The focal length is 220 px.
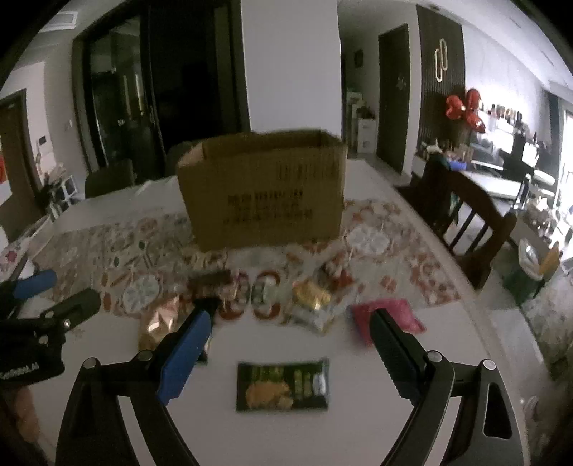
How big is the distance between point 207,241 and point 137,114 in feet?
5.636

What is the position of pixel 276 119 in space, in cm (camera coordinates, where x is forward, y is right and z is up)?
(124.4, -8.7, 81.3)

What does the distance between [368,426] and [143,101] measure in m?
2.000

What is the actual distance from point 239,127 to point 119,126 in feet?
3.573

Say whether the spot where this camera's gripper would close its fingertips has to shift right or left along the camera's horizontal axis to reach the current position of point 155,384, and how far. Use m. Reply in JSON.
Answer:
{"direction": "left", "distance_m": 0.047}

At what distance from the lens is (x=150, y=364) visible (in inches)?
2.47

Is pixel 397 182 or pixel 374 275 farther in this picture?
pixel 397 182

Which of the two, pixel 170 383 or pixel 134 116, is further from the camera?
pixel 134 116

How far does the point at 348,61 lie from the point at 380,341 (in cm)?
474.9

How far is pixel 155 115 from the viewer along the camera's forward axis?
1213 mm

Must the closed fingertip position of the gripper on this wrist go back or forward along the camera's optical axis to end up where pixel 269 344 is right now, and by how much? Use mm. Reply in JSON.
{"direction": "forward", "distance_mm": 90}

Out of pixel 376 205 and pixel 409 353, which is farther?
pixel 376 205

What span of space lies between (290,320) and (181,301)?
151 millimetres

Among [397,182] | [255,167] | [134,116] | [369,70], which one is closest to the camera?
[255,167]

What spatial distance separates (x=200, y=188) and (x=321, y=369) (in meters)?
0.261

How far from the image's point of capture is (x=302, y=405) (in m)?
0.156

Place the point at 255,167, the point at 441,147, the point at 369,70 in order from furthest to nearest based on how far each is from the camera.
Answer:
the point at 369,70, the point at 441,147, the point at 255,167

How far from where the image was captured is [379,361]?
0.631ft

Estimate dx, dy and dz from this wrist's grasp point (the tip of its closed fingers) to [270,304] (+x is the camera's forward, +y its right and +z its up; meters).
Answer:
(0.132, -0.025, -0.033)

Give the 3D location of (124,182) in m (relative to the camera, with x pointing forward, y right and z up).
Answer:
(0.711, -0.699, 0.273)

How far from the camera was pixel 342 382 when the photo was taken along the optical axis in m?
0.180

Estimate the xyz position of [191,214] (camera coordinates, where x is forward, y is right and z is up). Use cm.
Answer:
(30.0, -14.4, 4.7)

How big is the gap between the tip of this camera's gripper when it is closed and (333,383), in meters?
0.115

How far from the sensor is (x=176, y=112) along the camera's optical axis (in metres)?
1.274

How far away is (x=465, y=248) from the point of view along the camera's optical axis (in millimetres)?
1366

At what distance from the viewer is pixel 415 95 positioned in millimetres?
1728

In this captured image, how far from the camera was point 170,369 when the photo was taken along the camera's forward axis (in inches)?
2.59
